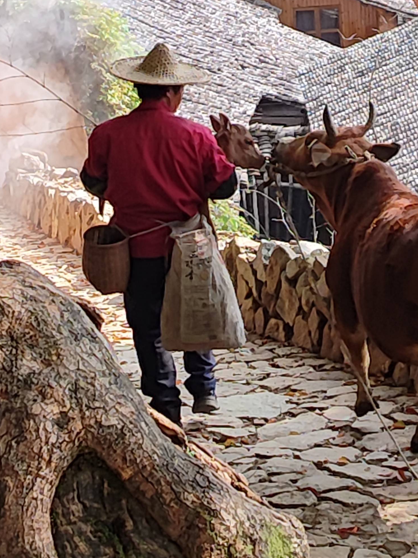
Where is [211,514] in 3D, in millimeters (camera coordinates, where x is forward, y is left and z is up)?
(3495, -7, -618)

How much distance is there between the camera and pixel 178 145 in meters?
6.00

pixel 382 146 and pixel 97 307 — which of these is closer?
pixel 382 146

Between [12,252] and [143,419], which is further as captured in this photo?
[12,252]

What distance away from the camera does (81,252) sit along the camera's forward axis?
470 inches

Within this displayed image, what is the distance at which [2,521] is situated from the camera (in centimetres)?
316

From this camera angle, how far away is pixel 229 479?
12.9ft

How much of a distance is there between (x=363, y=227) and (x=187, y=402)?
1.98 metres

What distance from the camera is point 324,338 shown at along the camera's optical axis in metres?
8.78

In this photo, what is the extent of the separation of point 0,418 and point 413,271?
304cm

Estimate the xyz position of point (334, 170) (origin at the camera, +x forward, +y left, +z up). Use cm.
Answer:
(684, -66, 57)

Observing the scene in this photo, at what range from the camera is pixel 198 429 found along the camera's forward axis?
24.1ft

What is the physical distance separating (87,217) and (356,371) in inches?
235

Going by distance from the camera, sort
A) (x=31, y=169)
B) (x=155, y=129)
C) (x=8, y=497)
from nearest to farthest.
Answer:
1. (x=8, y=497)
2. (x=155, y=129)
3. (x=31, y=169)

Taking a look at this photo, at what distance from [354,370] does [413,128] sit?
1073 cm

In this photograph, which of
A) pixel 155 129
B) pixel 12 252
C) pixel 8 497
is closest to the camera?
pixel 8 497

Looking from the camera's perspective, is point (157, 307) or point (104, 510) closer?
point (104, 510)

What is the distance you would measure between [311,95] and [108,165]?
14.9 metres

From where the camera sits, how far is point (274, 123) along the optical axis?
19.3 metres

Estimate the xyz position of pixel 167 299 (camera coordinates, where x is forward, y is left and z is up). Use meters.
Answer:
(6.06, 0.19, -0.09)

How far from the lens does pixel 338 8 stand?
95.2 feet

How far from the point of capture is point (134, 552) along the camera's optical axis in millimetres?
3418

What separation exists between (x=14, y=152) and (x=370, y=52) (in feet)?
24.2
